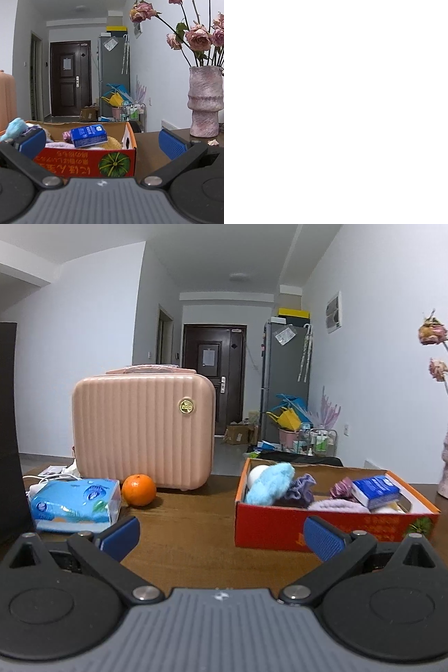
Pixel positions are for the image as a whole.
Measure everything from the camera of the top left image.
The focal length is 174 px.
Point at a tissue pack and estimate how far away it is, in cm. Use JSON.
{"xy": [89, 135], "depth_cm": 35.8}
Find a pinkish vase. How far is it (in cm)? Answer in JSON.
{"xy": [205, 101], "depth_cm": 48.4}
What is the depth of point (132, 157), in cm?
29.4
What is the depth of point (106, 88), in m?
3.093
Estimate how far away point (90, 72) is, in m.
4.832
